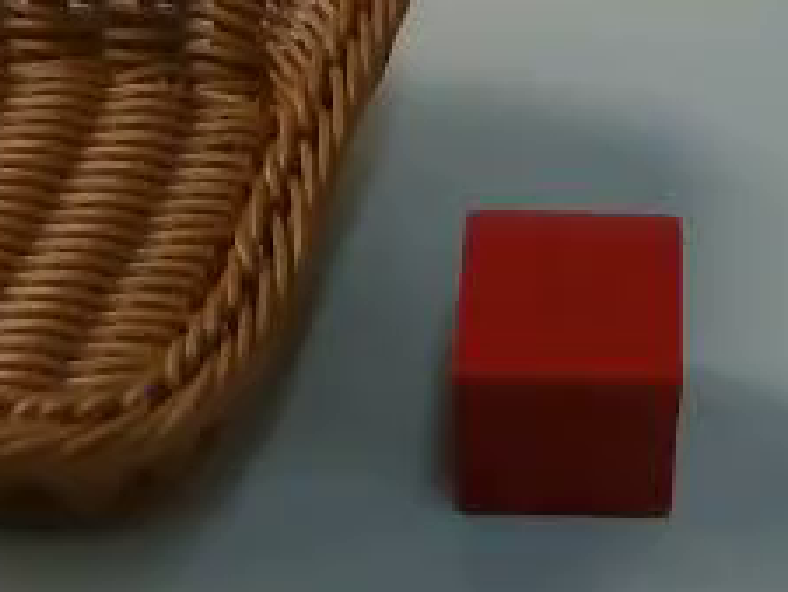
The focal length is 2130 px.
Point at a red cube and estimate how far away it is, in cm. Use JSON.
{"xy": [565, 327], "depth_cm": 45.1}
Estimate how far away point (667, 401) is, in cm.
44.7
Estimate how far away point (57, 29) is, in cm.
57.0
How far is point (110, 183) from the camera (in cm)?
53.8
